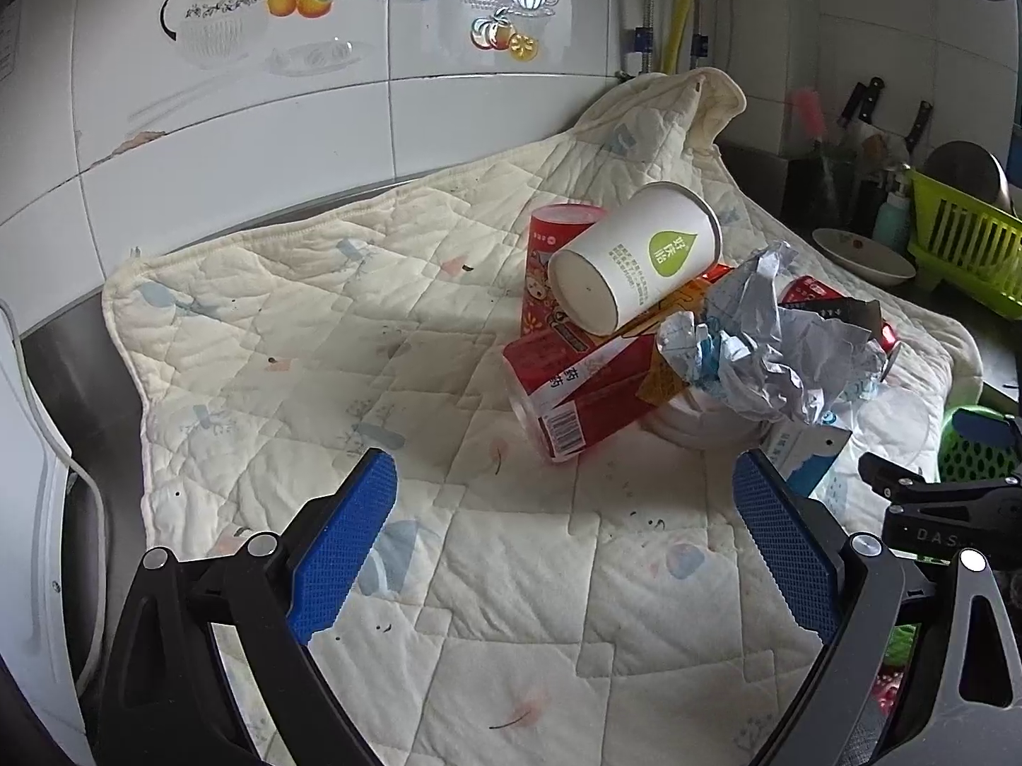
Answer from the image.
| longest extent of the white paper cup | 10.3 centimeters |
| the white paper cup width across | 5.3 centimeters |
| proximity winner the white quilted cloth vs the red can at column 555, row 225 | the white quilted cloth |
